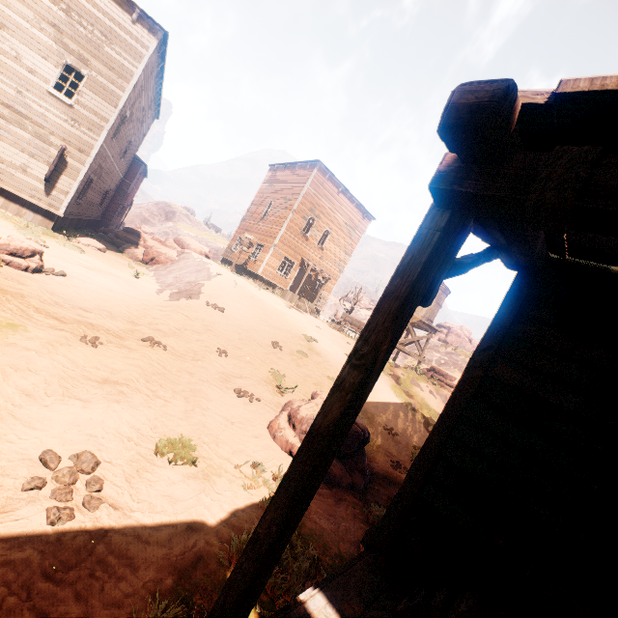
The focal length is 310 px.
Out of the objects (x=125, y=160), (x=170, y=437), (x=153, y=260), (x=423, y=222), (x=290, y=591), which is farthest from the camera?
(x=125, y=160)

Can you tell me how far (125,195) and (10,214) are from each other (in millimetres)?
15678

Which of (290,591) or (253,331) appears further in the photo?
(253,331)

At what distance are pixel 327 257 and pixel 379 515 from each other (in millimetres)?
24237

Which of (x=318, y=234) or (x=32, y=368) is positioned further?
(x=318, y=234)

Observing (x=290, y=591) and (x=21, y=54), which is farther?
(x=21, y=54)

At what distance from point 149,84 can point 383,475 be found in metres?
23.0

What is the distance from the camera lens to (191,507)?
3.54 meters

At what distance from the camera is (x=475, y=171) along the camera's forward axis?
1.32 metres

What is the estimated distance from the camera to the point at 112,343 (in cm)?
677

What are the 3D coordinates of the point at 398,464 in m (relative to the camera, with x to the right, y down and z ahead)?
(2.57, 4.49, 8.91)

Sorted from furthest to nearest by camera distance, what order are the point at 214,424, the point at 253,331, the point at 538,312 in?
1. the point at 253,331
2. the point at 214,424
3. the point at 538,312

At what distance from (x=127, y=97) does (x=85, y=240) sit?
756cm

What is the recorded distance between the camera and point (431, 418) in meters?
14.8

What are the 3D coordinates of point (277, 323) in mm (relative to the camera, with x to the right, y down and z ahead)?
(-1581, 754, 15562)

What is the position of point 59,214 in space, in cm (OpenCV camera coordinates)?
(-1196, -451, 1480)

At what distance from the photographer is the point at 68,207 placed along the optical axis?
15.3m

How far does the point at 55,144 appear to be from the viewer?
14.2 metres

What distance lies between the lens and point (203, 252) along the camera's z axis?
26.1 metres

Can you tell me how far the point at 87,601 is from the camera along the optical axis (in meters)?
2.21

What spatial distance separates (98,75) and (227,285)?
11.2 m

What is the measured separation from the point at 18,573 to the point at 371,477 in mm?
6401

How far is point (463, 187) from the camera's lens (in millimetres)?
1327
